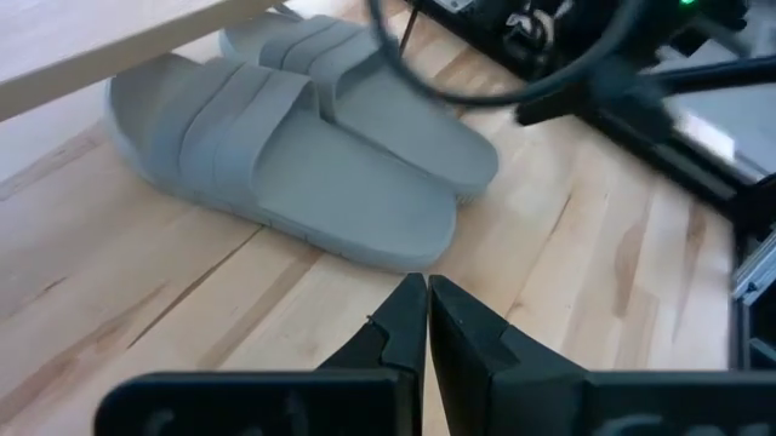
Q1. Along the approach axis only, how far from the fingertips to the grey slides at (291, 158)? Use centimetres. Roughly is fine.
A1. 18 cm

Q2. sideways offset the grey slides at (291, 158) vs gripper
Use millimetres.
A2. Left: 83 mm

